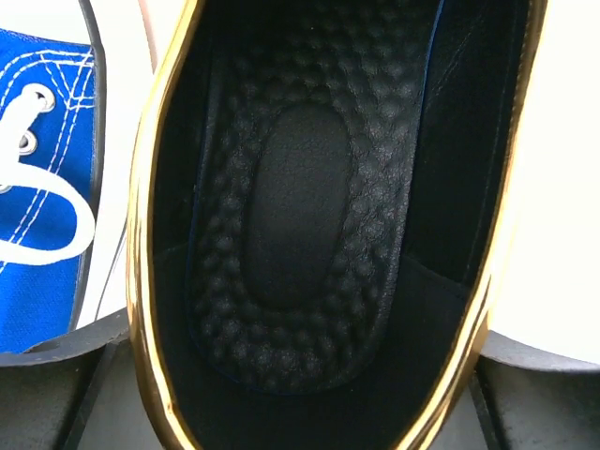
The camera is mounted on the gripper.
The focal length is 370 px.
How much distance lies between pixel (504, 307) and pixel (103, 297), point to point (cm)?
I'd say 18.0 cm.
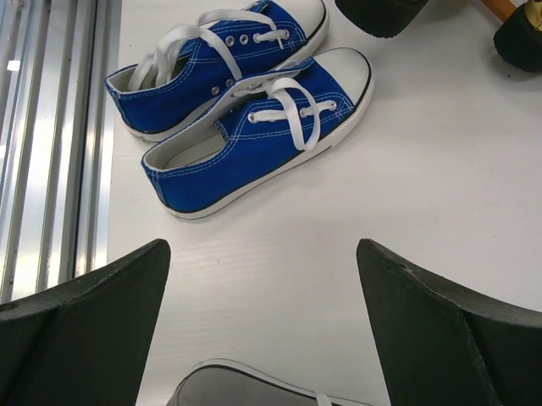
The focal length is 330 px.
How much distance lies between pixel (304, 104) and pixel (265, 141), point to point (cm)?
I'd say 4.9 cm.
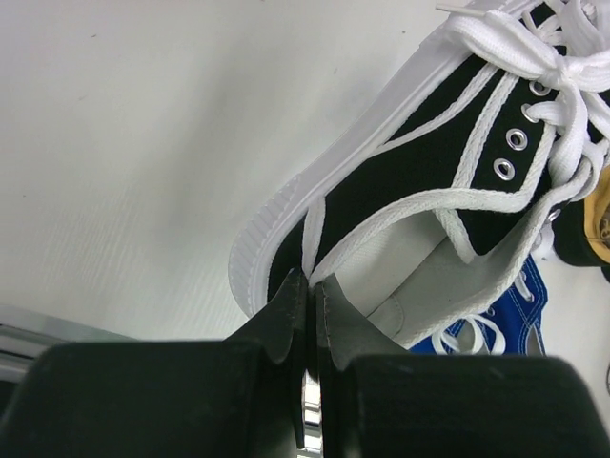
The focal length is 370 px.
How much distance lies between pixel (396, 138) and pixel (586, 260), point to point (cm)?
I'd say 36.5 cm.
